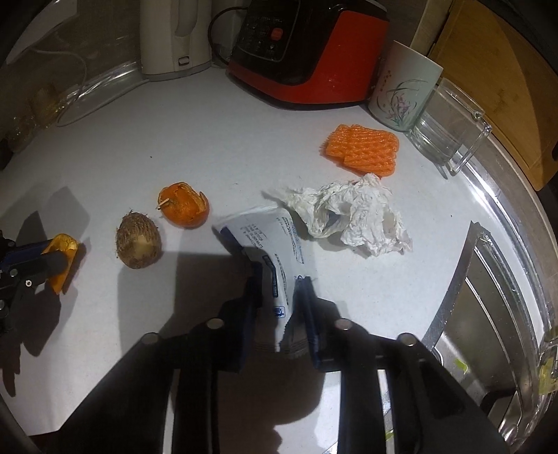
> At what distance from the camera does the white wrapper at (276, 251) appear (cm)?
About 11.7 cm from the camera.
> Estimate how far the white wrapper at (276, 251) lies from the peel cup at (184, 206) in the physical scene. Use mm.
Around 68 mm, point to point.
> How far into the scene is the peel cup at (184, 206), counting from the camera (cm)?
I'd estimate 13.1 cm.
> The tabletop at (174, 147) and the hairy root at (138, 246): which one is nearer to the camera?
The hairy root, I think.
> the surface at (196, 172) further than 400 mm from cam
No.
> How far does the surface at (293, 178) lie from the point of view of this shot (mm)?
Somewhere near 187 mm.
